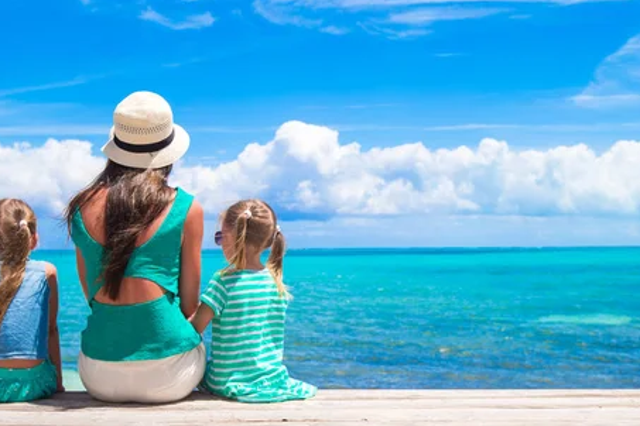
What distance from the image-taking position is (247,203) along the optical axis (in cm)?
427

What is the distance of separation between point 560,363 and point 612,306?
622 inches

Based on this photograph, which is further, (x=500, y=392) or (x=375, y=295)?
(x=375, y=295)

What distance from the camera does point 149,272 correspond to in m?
3.88

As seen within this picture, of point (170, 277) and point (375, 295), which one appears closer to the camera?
point (170, 277)

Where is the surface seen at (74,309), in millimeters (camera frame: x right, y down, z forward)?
(-8997, 3540, 26730)

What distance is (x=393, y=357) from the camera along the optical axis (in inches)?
588

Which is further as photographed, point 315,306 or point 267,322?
point 315,306

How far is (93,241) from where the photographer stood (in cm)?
388

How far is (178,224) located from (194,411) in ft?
3.27

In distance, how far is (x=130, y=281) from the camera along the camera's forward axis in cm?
387

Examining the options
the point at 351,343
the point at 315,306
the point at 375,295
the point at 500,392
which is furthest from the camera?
the point at 375,295

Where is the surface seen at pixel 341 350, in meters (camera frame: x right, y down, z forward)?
(0.44, 2.89, 15.54)

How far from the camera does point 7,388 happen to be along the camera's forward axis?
160 inches

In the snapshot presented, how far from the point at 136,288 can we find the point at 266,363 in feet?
2.91

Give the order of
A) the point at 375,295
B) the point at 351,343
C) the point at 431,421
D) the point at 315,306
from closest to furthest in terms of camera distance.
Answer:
the point at 431,421, the point at 351,343, the point at 315,306, the point at 375,295

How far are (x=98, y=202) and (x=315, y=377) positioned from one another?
9.33 metres

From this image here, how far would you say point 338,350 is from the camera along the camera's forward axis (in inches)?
612

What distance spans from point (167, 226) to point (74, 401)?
1.17m

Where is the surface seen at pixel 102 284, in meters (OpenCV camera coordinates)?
(-1.16, 0.38, 3.91)

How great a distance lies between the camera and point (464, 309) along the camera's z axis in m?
27.0

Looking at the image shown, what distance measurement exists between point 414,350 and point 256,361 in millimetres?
12314

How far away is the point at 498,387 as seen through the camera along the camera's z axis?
480 inches
